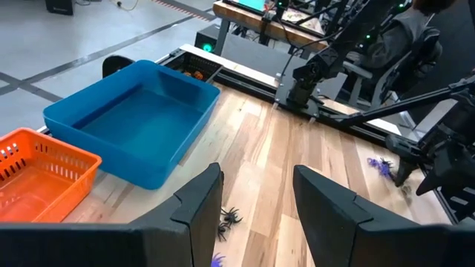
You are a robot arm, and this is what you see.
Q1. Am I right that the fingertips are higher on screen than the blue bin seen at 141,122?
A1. No.

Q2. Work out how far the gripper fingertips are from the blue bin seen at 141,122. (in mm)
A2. 400 mm.

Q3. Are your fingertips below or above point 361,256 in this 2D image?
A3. Above.

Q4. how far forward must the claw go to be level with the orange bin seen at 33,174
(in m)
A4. 0.180 m.

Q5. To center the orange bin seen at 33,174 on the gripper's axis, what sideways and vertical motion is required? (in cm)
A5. 28.2 cm to the left and 10.0 cm down.

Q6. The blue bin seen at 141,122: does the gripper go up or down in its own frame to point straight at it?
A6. Down.

